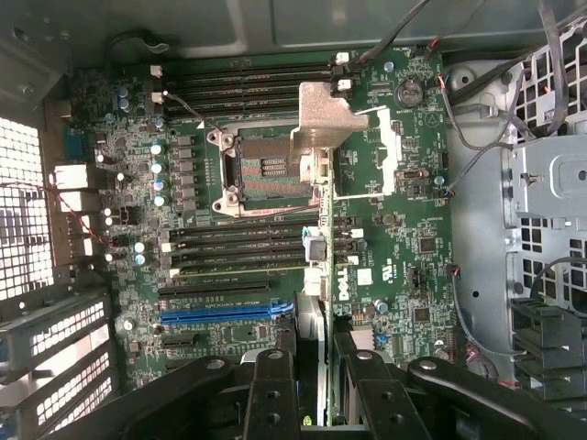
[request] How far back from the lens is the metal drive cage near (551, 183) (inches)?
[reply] Somewhere near 9 inches.
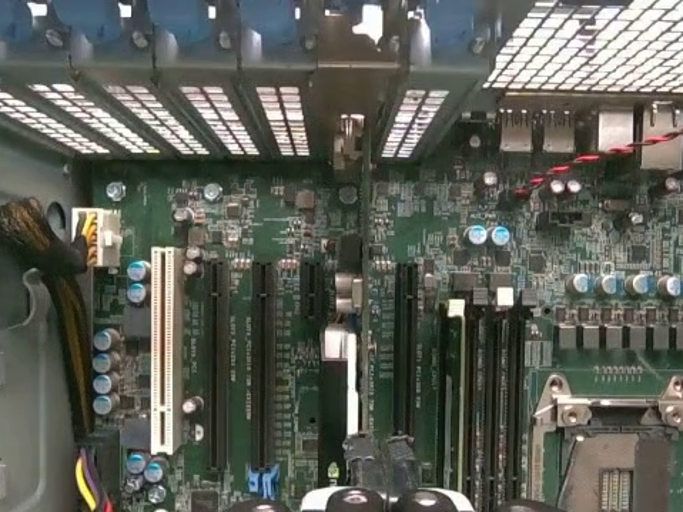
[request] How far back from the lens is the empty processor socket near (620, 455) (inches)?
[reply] Somewhere near 9 inches.
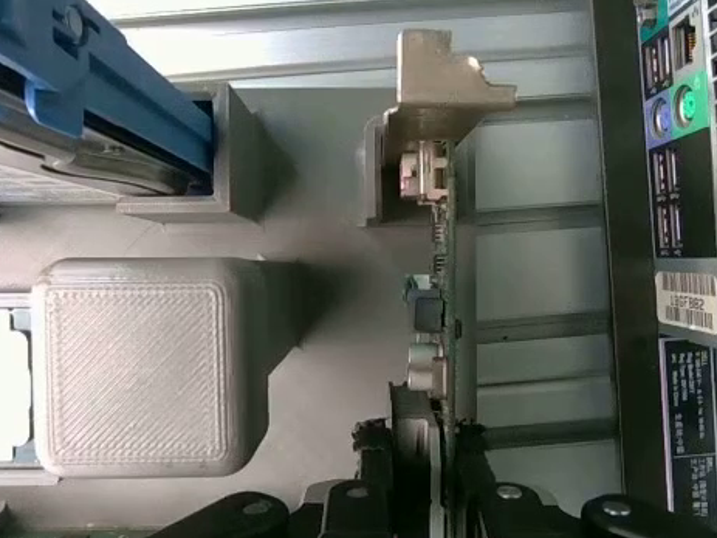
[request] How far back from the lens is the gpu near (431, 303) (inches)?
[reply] Somewhere near 6 inches.
